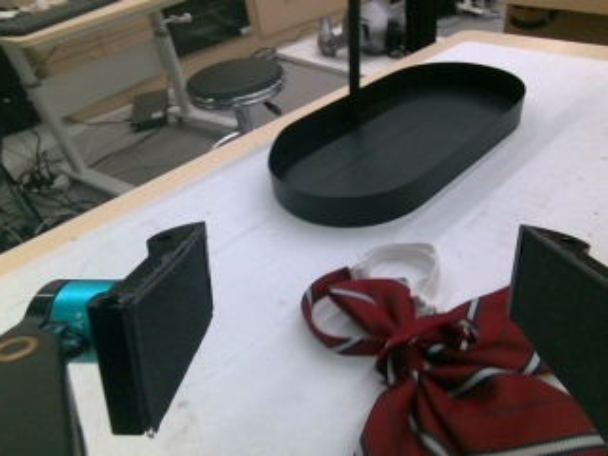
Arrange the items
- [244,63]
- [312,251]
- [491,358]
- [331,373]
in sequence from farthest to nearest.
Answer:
1. [244,63]
2. [312,251]
3. [331,373]
4. [491,358]

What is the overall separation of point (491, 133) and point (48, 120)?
171.9 cm

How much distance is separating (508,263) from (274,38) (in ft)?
10.159

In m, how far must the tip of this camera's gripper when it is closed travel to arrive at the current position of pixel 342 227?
0.211

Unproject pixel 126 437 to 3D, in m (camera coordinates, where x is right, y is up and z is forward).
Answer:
(-0.093, -0.110, 0.218)

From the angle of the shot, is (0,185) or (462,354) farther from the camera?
(0,185)

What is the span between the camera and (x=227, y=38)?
110.21 inches

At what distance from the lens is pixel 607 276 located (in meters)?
0.071

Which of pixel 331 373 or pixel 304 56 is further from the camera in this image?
pixel 304 56

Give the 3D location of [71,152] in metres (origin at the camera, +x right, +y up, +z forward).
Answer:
(-0.955, 0.309, 1.713)

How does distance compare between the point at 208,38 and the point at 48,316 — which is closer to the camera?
the point at 48,316

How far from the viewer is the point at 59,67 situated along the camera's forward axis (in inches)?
83.81

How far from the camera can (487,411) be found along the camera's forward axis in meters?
0.188

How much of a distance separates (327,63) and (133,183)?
147.7 centimetres

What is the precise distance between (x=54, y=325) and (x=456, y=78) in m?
0.504

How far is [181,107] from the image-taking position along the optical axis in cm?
215.0

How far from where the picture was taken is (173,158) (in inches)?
75.68

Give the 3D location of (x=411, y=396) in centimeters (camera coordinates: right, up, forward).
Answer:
(5.2, -8.2, 19.8)

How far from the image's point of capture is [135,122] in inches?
87.20

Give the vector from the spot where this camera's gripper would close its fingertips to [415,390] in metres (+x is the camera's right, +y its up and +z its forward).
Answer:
(0.040, -0.074, 0.088)

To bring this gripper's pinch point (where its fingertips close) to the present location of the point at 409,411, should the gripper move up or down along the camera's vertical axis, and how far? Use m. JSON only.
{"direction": "down", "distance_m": 0.083}

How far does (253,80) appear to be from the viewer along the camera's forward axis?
49.58 inches

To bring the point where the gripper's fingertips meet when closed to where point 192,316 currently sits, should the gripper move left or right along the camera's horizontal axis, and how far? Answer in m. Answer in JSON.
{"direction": "left", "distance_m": 0.038}

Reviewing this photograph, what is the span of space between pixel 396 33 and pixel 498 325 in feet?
8.421

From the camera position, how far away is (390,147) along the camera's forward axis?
1.333ft

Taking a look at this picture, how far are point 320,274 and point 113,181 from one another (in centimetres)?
162.5

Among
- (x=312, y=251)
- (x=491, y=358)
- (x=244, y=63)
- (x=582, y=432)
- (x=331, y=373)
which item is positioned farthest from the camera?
(x=244, y=63)
